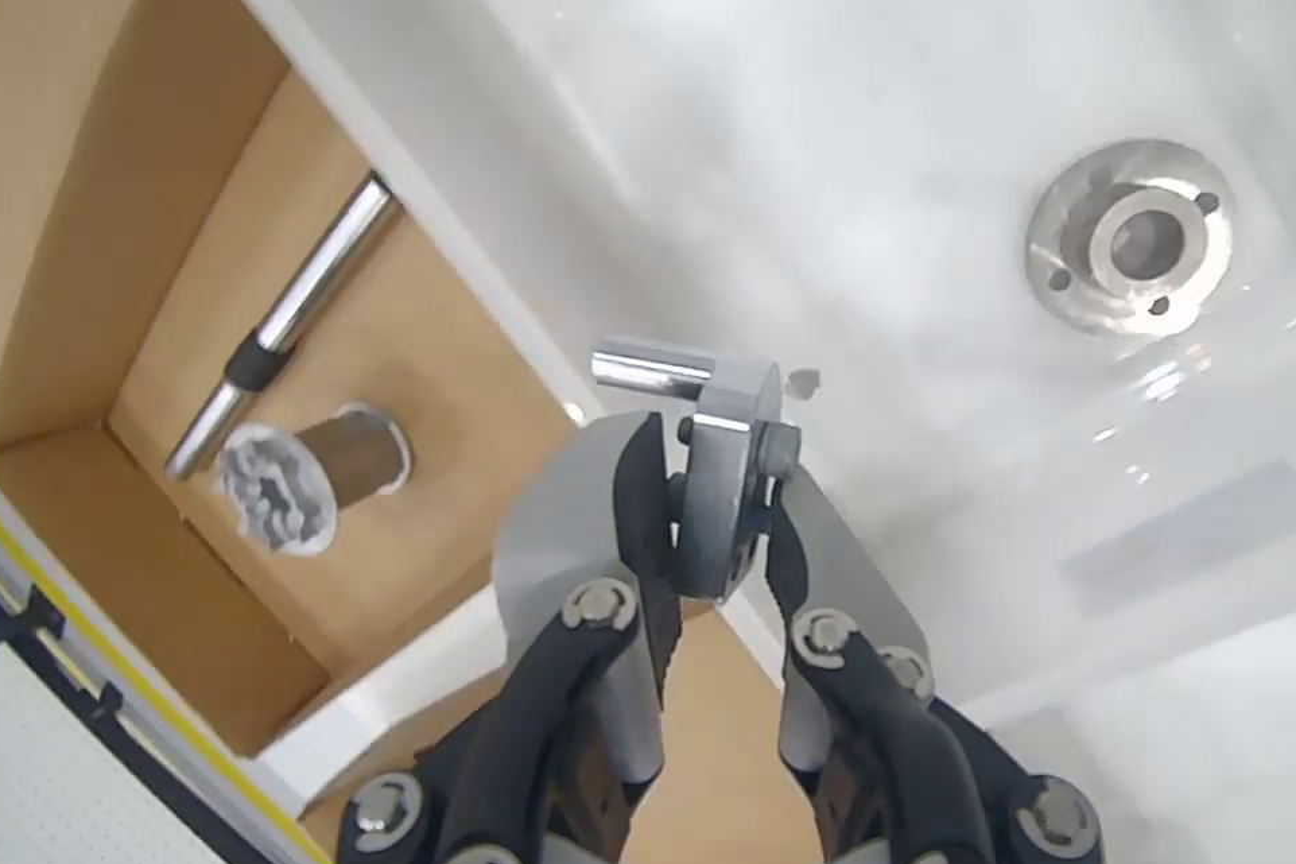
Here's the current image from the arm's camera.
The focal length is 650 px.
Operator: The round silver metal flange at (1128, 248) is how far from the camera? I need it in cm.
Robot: 18.8 cm
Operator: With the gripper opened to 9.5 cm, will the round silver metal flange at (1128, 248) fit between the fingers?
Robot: yes
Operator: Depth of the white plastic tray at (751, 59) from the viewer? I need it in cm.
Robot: 19.8 cm
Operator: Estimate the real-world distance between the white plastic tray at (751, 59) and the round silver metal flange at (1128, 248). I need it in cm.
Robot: 12.9 cm
